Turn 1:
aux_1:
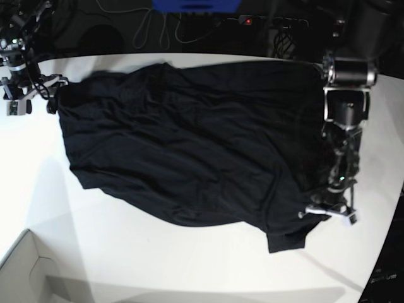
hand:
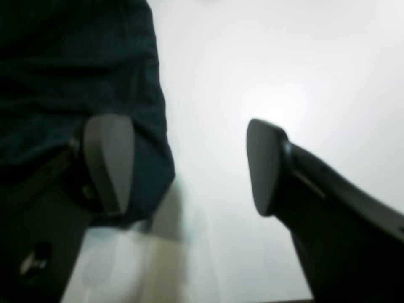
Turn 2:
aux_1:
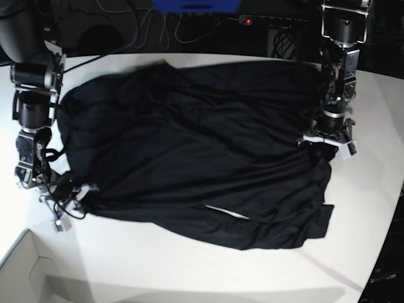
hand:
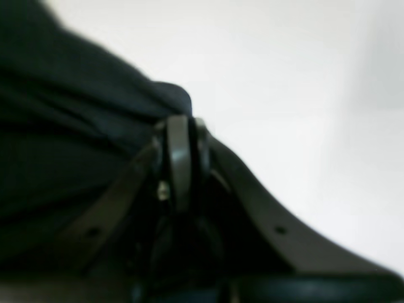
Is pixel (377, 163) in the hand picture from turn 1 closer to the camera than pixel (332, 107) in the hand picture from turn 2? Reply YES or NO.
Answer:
NO
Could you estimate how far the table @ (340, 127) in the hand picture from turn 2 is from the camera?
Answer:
6.1 inches
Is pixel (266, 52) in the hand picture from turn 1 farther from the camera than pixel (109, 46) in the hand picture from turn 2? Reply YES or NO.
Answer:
YES
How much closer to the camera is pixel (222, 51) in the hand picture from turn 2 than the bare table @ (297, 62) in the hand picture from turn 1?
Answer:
1.4 inches
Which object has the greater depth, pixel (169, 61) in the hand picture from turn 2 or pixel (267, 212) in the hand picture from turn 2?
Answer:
Pixel (169, 61) in the hand picture from turn 2
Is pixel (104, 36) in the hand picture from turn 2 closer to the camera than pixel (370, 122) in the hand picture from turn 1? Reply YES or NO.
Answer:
YES
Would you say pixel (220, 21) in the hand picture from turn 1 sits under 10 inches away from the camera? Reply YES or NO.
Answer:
YES
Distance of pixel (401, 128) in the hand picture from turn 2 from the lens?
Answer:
6.1 inches
